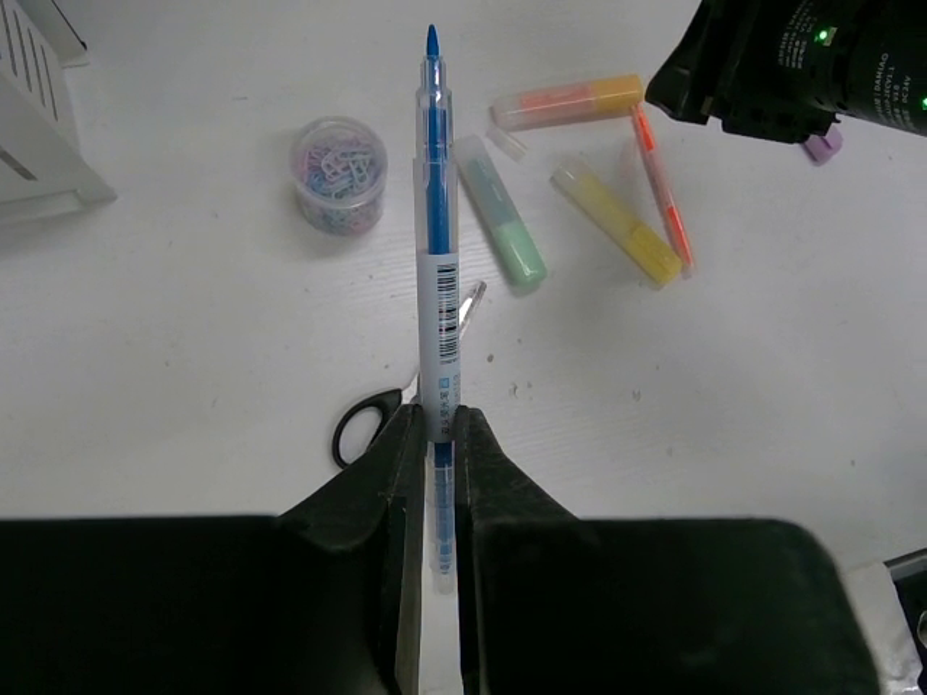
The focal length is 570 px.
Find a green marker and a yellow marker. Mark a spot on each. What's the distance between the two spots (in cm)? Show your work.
Green marker: at (526, 268), depth ≈ 39.3 cm
Yellow marker: at (574, 177), depth ≈ 41.7 cm
Offset across the image ≈ 8.1 cm
Depth offset = 41.7 − 39.3 = 2.4 cm
Straight-line distance = √(offset across the image² + depth offset²) = √(8.1² + 2.4²) = 8.4 cm
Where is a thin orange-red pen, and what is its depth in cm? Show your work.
Position in the image: (642, 126)
Opposite edges: (634, 106), (688, 266)
Span in the image = √((688 − 634)² + (266 − 106)²) = 169 px
True span ≈ 13.5 cm
Distance from the camera = focal length × true span ÷ span in the image = 570 × 13.5 ÷ 169 = 45.5 cm
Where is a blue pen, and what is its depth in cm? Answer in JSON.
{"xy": [436, 174], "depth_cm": 11.9}
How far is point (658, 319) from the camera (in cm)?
41.7
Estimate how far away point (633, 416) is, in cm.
40.0
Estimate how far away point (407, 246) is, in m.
0.40
